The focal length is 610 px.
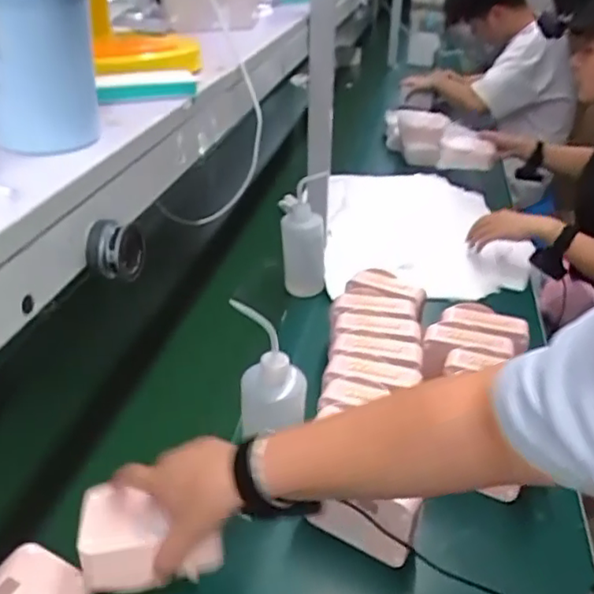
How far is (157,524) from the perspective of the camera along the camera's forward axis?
563mm

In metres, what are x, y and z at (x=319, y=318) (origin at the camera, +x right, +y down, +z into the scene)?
(0.039, 0.038, 1.060)

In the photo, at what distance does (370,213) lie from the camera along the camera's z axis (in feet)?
4.257

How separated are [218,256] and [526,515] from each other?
0.884m

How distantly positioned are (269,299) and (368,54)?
6.422 ft

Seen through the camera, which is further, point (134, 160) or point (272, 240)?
point (272, 240)

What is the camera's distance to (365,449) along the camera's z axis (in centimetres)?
48.2

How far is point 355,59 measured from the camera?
2.505 m

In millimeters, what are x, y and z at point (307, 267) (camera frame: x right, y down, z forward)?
(18, -50, 1043)

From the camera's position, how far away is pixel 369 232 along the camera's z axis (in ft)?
4.276

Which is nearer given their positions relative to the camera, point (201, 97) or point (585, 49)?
point (201, 97)

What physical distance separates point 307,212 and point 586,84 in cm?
53.3

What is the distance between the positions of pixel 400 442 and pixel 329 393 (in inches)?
10.45

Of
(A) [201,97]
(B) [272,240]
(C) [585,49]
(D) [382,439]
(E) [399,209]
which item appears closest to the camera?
(D) [382,439]

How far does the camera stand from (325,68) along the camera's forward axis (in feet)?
3.252

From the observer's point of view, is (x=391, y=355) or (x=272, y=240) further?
(x=272, y=240)

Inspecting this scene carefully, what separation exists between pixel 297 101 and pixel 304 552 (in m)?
1.373

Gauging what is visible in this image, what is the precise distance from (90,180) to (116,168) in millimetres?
31

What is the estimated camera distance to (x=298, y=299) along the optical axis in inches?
42.42

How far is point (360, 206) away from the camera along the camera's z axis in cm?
128.3

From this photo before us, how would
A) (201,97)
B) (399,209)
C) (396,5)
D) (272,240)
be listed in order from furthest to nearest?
(396,5) → (272,240) → (399,209) → (201,97)

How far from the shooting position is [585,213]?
41.34 inches

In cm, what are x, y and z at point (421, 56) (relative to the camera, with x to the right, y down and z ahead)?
(51.8, -99.8, 256.8)
